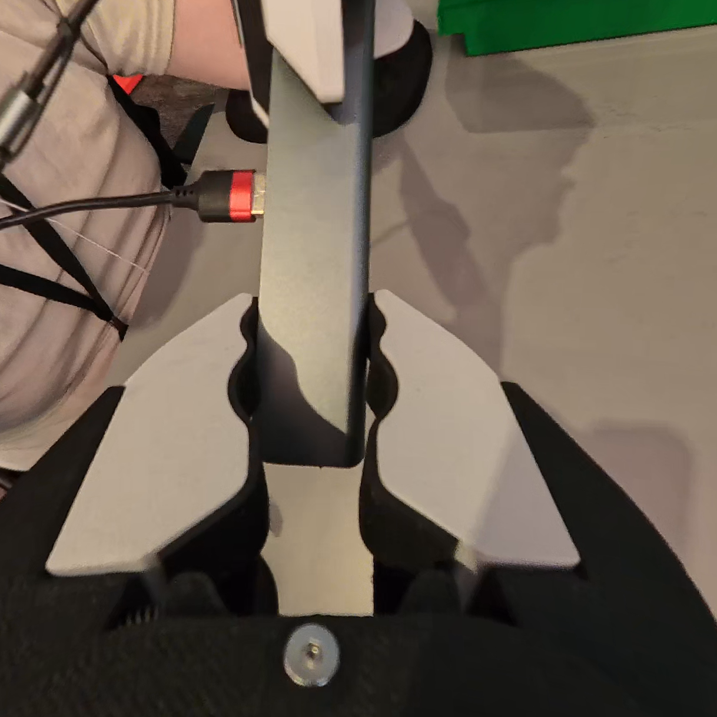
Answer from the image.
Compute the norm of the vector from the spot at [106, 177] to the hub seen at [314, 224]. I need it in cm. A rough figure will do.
35 centimeters
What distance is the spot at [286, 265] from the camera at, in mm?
119 millimeters
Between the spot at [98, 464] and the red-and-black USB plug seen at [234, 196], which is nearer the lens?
the spot at [98, 464]
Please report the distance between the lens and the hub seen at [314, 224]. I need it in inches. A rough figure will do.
5 inches
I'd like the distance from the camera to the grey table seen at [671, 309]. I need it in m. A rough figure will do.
0.29 meters
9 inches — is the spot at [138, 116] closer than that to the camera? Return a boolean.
false
